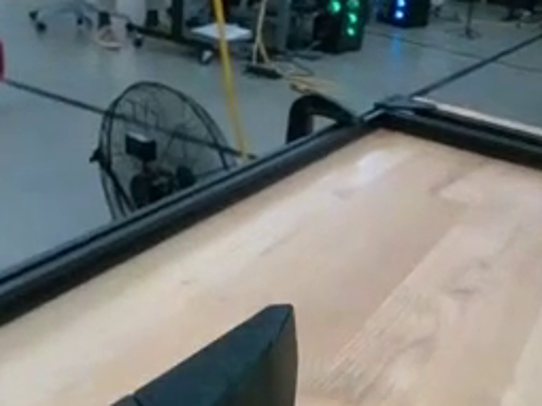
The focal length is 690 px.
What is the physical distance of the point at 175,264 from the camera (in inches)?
18.71

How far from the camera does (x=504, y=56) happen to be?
4.318 meters

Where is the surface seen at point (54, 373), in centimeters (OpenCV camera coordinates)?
(-10.5, 8.5, 36.8)

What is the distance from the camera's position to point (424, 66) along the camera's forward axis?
4316mm

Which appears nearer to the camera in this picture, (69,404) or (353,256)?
(69,404)

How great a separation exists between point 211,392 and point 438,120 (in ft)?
2.539

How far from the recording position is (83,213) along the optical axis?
2.277 metres

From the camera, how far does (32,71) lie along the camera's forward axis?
11.762 ft

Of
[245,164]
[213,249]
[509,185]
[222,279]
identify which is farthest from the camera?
[509,185]

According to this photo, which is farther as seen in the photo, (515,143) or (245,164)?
(515,143)

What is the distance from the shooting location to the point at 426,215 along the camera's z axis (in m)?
0.583

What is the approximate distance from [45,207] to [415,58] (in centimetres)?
295.8

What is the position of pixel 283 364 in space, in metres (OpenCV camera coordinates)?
(0.002, 0.022, 0.097)

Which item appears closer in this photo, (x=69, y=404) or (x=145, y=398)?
(x=145, y=398)

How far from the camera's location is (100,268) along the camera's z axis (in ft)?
1.506

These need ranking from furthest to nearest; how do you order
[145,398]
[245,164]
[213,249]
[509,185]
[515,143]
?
[515,143] > [509,185] > [245,164] > [213,249] > [145,398]

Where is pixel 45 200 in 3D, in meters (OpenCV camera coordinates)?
(-0.692, -0.007, 2.338)

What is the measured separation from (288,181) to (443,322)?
0.237m

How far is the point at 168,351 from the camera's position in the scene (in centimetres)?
38.9

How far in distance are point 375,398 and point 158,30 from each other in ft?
13.579

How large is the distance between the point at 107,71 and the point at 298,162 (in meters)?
3.237

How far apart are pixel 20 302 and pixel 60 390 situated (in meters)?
0.075

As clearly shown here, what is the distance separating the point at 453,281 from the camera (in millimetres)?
483
